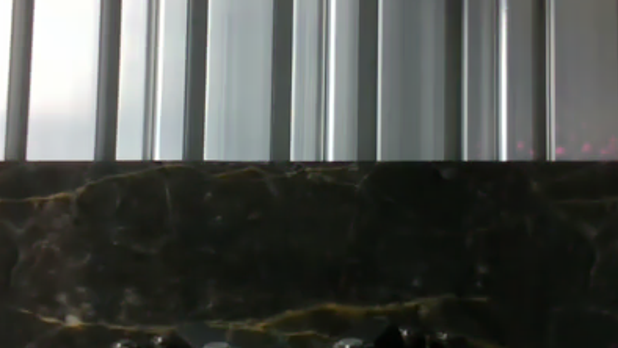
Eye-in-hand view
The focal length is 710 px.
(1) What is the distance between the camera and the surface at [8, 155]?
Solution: About 318 mm
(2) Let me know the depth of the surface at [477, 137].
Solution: About 326 mm
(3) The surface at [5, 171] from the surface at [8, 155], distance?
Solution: About 7 mm
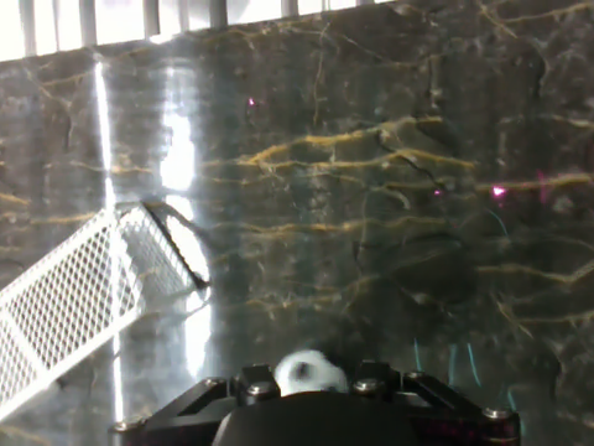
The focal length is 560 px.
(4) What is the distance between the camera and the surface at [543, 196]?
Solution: About 265 mm
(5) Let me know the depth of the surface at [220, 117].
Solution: About 305 mm
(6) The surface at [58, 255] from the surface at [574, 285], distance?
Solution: About 278 mm
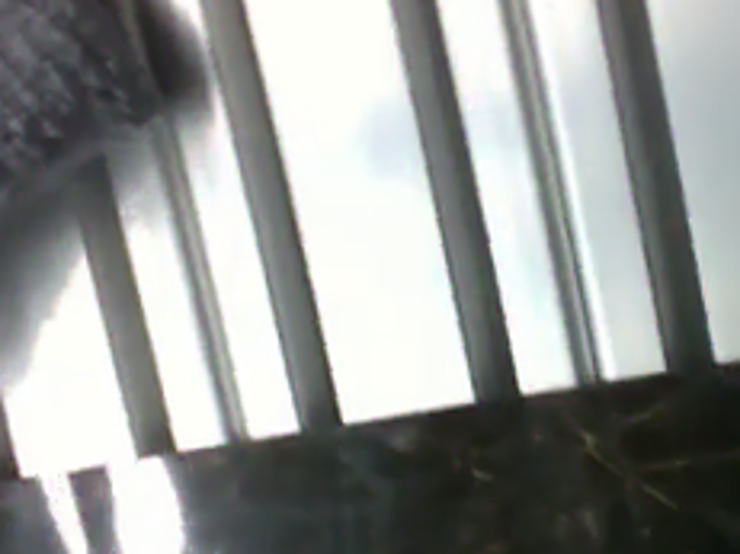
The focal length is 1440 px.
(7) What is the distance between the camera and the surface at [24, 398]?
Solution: About 329 mm
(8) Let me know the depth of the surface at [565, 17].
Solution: About 269 mm
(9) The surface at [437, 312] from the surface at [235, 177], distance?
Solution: About 50 mm
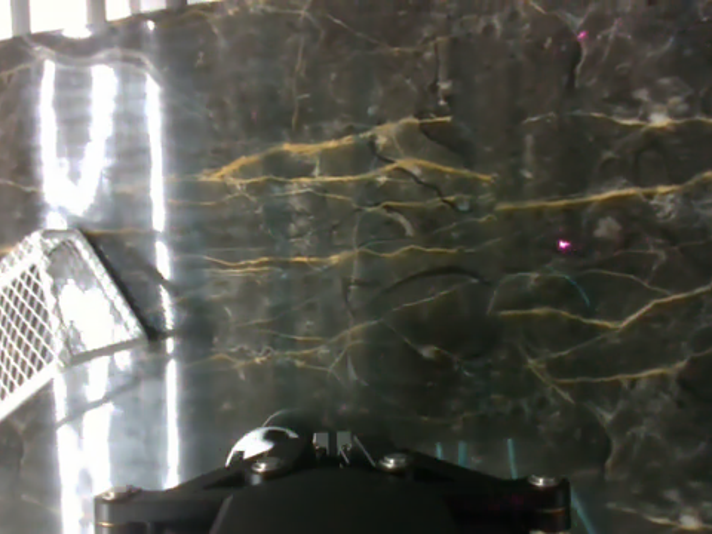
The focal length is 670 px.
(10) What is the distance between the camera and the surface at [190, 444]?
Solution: About 292 mm
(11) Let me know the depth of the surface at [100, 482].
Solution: About 303 mm
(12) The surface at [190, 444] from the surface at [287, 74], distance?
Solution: About 164 mm
